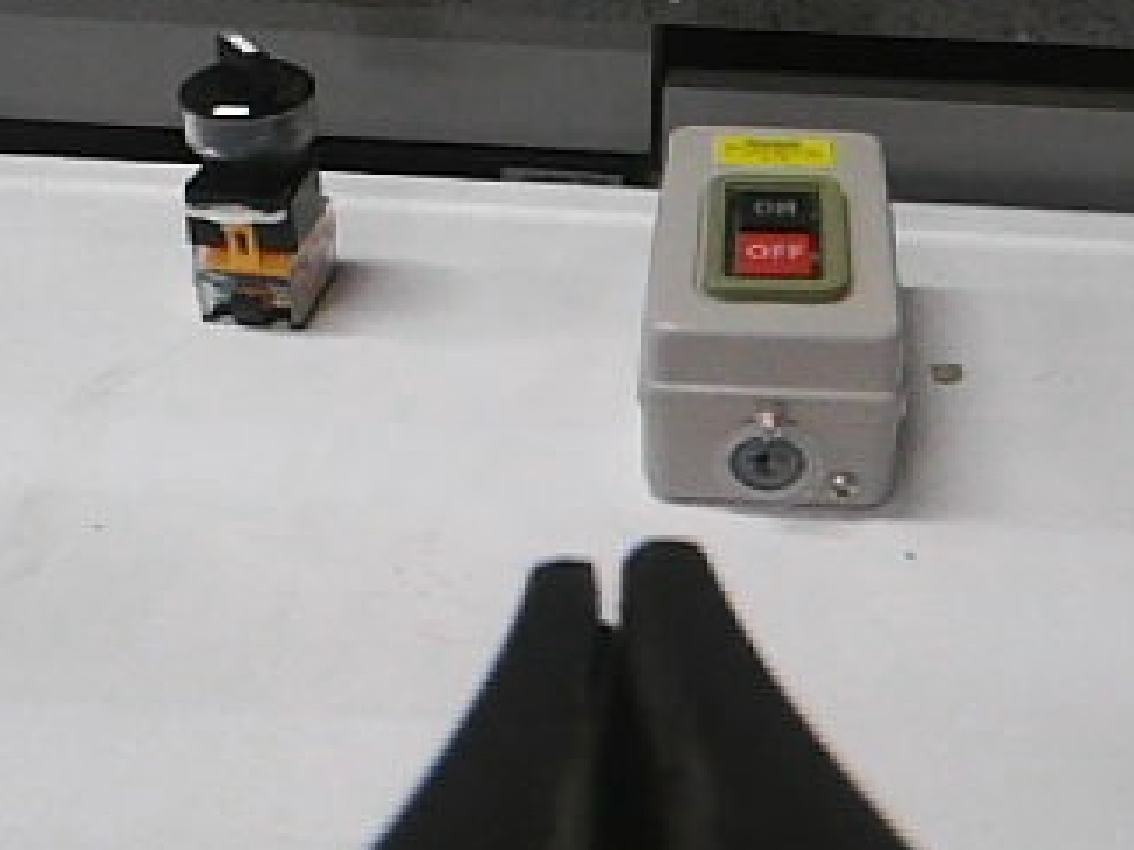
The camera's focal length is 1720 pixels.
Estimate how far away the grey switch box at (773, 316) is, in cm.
37.6
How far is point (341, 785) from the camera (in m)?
0.33
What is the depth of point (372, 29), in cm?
51.8
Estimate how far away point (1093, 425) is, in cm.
42.4
